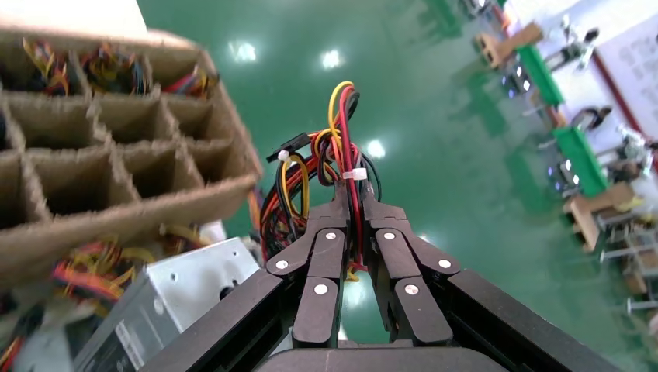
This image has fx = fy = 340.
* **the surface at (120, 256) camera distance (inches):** 16
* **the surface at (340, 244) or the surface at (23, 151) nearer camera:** surface at (340, 244)
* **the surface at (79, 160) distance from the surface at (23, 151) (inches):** 2
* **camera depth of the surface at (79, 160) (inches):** 17
